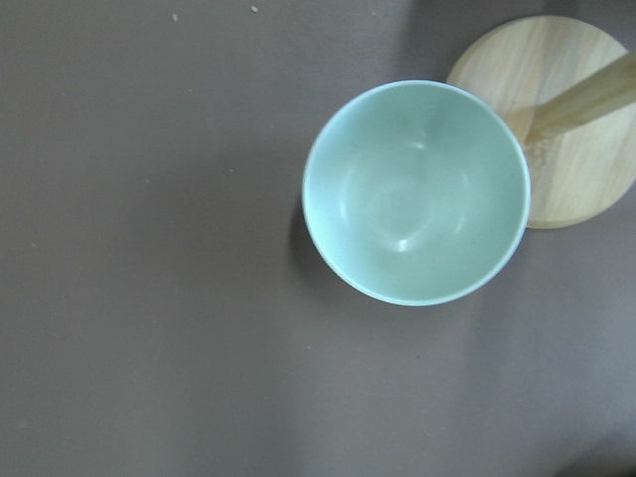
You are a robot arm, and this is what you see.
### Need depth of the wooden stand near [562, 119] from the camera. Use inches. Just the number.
11.4

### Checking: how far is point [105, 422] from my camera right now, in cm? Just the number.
32.4

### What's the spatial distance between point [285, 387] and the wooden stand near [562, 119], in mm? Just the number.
256

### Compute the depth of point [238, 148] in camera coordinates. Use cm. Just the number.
33.0

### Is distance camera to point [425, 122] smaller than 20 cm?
No.

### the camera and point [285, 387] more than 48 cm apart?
No.

